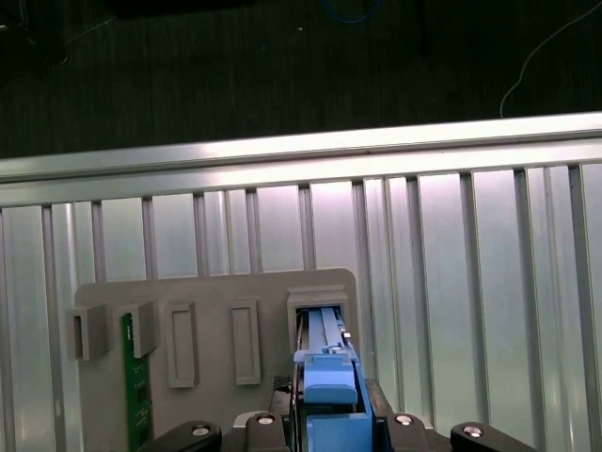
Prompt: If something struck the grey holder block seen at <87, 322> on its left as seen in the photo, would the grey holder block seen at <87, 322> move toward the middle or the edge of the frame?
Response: The middle.

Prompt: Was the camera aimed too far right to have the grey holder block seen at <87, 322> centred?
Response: Yes.

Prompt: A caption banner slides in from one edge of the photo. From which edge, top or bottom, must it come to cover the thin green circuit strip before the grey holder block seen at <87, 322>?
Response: Bottom.

